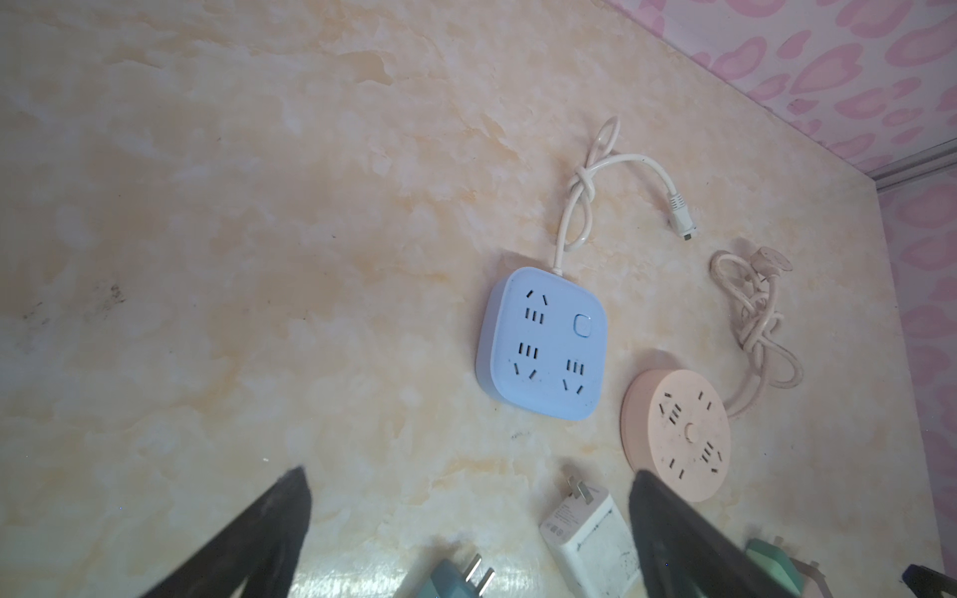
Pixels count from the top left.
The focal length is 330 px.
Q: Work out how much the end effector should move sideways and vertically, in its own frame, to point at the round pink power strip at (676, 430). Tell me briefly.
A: It's 17.4 centimeters right and 12.9 centimeters down.
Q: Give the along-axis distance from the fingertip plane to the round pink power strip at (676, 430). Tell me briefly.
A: Still 13.9 centimeters.
